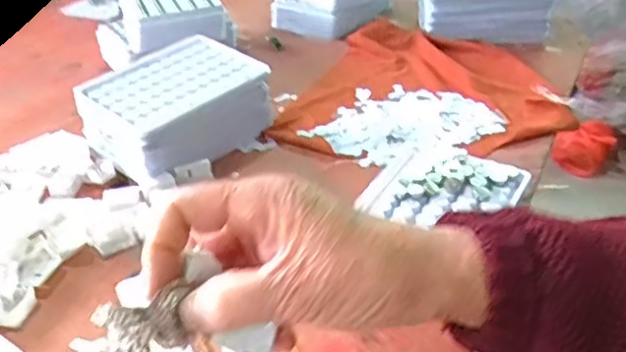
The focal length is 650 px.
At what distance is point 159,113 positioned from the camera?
0.497 metres

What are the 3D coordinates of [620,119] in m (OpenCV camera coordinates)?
(0.677, -0.125, 1.434)

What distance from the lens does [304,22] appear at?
0.765 meters

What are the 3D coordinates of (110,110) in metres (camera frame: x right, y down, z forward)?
(-0.155, -0.050, 0.498)

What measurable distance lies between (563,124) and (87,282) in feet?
1.333

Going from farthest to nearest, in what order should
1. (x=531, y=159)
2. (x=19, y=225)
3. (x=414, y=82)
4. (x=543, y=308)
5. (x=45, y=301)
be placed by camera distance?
(x=414, y=82)
(x=531, y=159)
(x=19, y=225)
(x=45, y=301)
(x=543, y=308)

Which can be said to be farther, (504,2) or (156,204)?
(504,2)

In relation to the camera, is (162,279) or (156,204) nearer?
(162,279)

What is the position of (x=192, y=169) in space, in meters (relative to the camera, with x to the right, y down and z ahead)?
(-0.093, -0.005, 0.503)

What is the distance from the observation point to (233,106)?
53.4cm

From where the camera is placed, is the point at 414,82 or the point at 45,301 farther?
the point at 414,82

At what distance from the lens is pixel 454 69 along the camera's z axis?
64.3cm

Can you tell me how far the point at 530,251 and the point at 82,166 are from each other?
37.5cm

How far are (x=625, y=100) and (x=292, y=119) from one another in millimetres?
1088

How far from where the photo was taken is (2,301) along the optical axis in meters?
0.404

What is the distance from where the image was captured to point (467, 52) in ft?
2.291

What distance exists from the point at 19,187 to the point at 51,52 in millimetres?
310

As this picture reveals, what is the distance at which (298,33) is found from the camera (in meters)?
0.776

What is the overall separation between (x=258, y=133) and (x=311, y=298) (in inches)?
12.59

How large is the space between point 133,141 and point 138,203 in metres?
0.046

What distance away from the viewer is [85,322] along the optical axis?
1.314 feet

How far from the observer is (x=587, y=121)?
150.8 cm

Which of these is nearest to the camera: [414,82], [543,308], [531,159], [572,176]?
[543,308]
